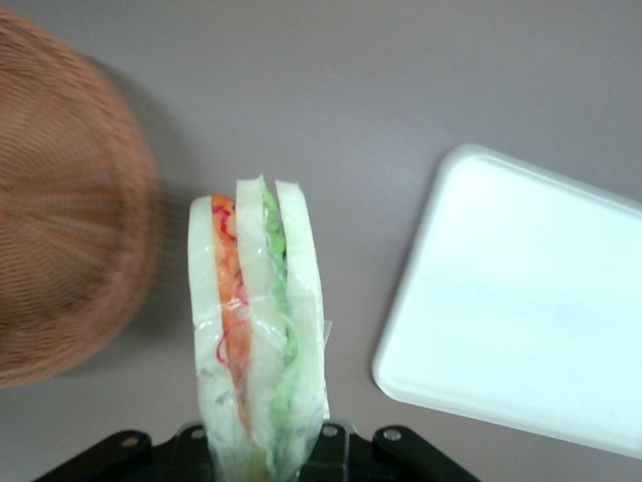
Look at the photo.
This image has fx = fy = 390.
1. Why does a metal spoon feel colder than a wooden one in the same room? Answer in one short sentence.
Metal conducts heat away from your hand faster than wood does.
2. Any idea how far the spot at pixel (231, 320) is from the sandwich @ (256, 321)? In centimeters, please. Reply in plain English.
A string stretched from the spot at pixel (231, 320) to the sandwich @ (256, 321) would measure 0.7 cm.
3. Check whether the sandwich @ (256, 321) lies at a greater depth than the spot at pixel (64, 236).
Nope.
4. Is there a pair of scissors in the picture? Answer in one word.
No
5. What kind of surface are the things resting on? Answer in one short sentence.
They are on a plain, smooth grey surface.
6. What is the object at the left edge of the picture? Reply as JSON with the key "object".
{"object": "round woven wicker basket"}
